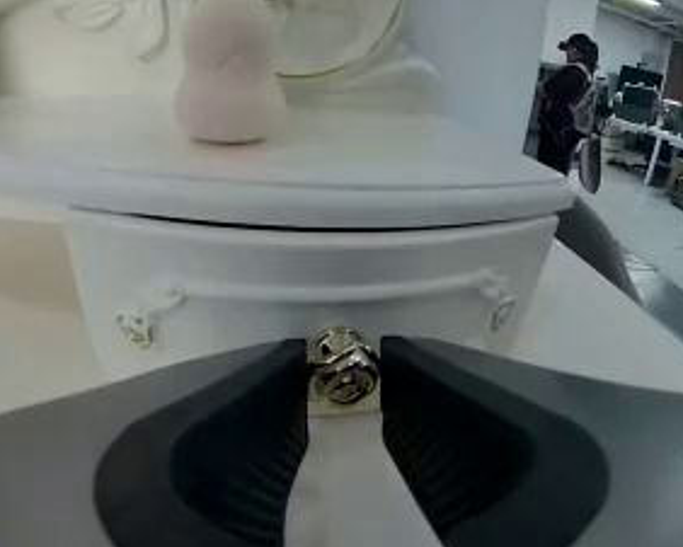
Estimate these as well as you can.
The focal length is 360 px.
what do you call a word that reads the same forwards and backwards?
it's called a palindrome.
How far away from the viewer does the small curved drawer at pixel 296,277 sit?
10.9 cm.
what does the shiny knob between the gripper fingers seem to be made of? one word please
metal
Check which of the point at 386,146 and the pink egg-shaped sponge at pixel 226,73 is farther from the camera.
The point at 386,146.
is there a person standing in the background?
yes, on the right
Report the point-to-point distance between the small curved drawer at pixel 296,277 and the point at 621,371.
17.6 cm.
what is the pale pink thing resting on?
a white furniture top
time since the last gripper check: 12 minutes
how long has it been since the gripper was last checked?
12 minutes
How far is the point at 507,390 from where the picture was taken?
7.6 cm.
